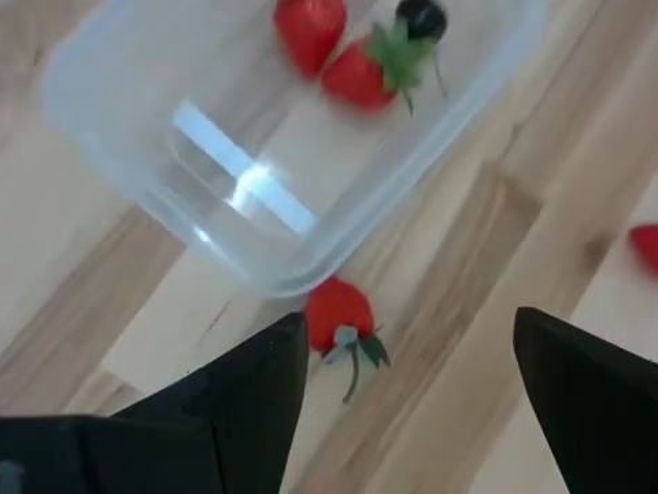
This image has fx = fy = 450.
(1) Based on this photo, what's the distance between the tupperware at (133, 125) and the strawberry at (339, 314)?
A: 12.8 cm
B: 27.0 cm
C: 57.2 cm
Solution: A
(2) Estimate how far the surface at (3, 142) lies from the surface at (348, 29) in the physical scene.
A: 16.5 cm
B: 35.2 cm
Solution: A
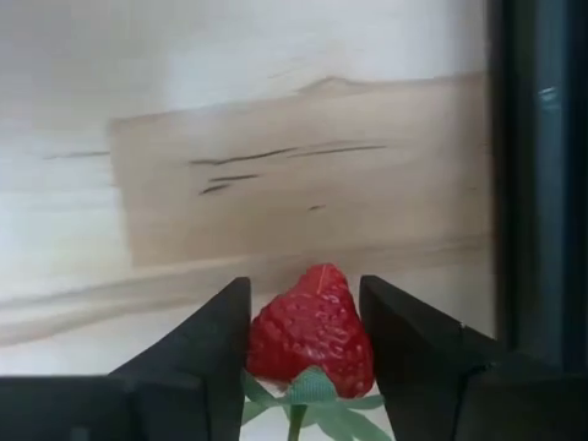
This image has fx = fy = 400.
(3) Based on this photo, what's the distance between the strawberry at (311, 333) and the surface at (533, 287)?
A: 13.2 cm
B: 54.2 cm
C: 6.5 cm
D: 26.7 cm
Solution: C
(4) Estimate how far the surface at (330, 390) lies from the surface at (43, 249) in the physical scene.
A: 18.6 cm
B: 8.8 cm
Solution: B
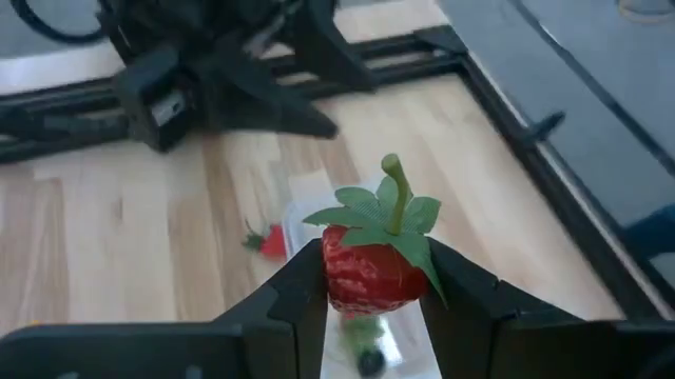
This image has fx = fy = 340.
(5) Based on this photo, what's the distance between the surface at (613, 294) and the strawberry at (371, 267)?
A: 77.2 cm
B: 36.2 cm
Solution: B
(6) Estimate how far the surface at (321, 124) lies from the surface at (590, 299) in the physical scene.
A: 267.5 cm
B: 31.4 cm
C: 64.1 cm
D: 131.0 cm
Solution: B
